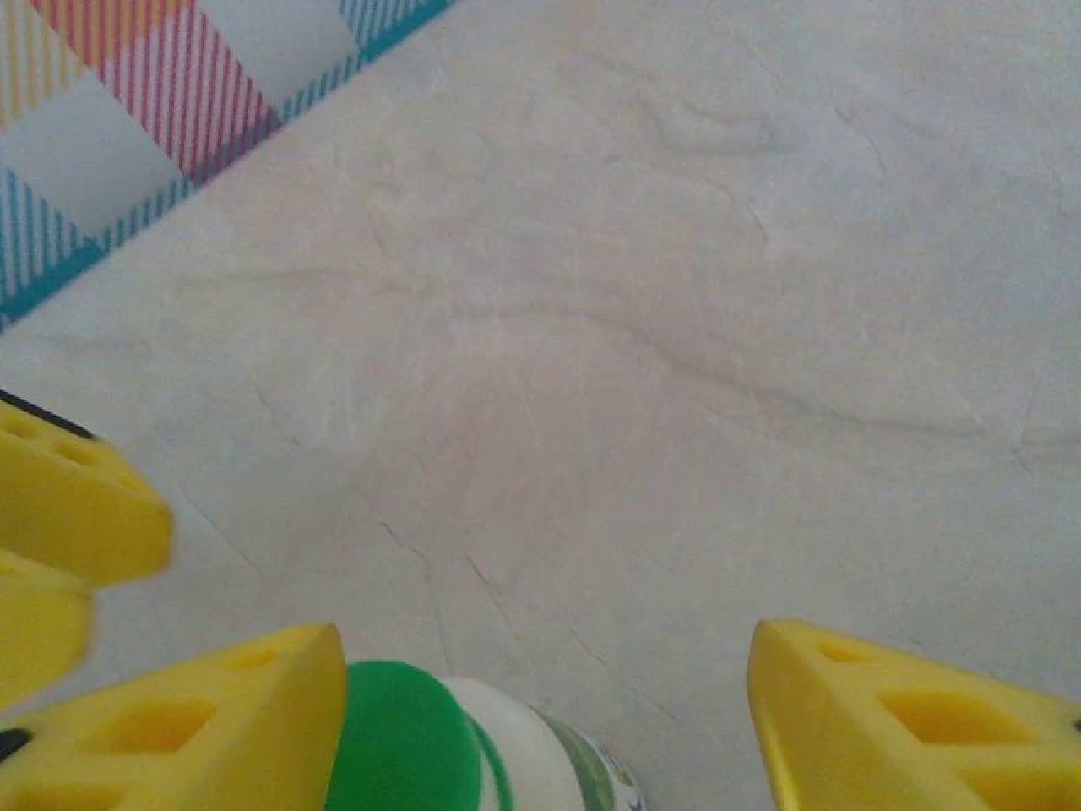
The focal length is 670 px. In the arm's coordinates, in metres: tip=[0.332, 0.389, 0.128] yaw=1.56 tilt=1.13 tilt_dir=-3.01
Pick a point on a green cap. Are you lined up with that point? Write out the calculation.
Green cap: pixel (407, 747)
Going straight down, the gripper lands at: (665, 775)
Offset right in the picture: about -0.021 m
Offset up in the picture: about -0.010 m, ignoring height (the point only appears above the landing spot because of the viewpoint)
Picture right, in the arm's axes = (cos(yaw), sin(yaw)) = (cos(1.56), sin(1.56)) = (0.011, 1.000)
Picture up, in the arm's axes = (-sin(yaw), cos(yaw)) = (-1.000, 0.011)
Move = offset right * picture right + offset up * picture up = -0.021 * (0.011, 1.000) + (-0.010) * (-1.000, 0.011) = (0.010, -0.021) m
New position = tip + move = (0.332, 0.389) + (0.010, -0.021) = (0.342, 0.368) m
Length of the move = sqrt(0.010^2 + (-0.021)^2) = 0.023 m
Lined up (within 0.02 m)? 0.023 >= 0.02, so no
